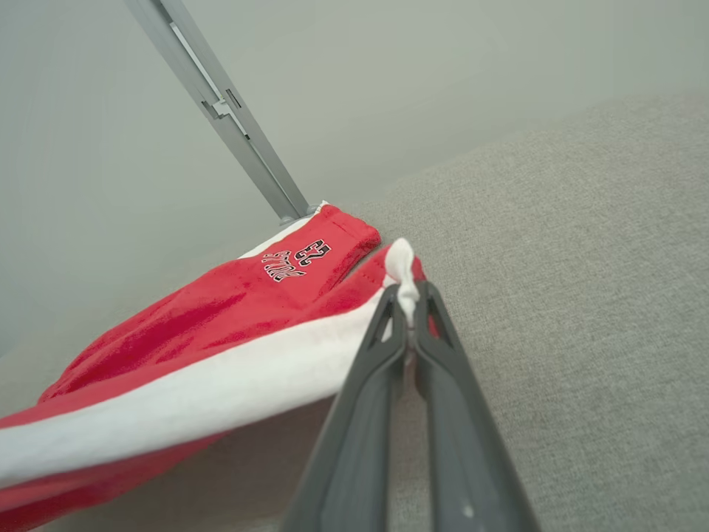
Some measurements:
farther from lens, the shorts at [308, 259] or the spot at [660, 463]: The shorts at [308, 259]
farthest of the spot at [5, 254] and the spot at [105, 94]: The spot at [5, 254]
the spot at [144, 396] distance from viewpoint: 5 inches
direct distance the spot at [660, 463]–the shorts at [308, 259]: 11 inches
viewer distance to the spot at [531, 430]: 6 inches
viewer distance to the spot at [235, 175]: 30 inches
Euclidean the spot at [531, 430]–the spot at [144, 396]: 6 inches
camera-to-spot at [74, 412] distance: 5 inches
